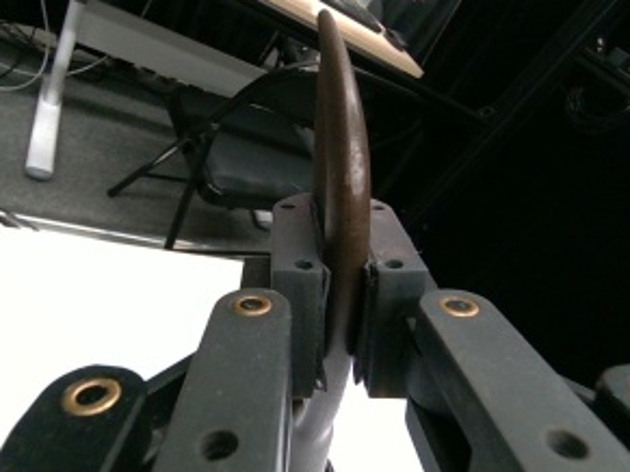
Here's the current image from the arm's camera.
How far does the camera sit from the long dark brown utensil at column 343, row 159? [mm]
86 millimetres
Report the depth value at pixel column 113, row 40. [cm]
142.2 centimetres
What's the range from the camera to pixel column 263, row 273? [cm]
9.5 centimetres
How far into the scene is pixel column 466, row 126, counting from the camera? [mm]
1353 millimetres
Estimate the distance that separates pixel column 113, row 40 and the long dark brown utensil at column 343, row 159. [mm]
1589 millimetres
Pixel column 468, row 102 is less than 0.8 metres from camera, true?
no
